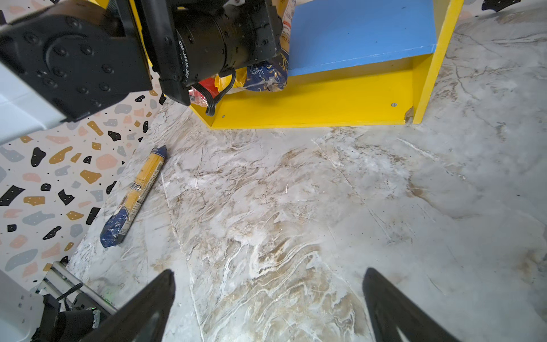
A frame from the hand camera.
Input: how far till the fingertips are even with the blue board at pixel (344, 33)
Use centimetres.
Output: 30.8 centimetres
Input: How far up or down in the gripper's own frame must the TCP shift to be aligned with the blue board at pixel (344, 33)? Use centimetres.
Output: 13.1 centimetres up
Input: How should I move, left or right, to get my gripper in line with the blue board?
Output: right
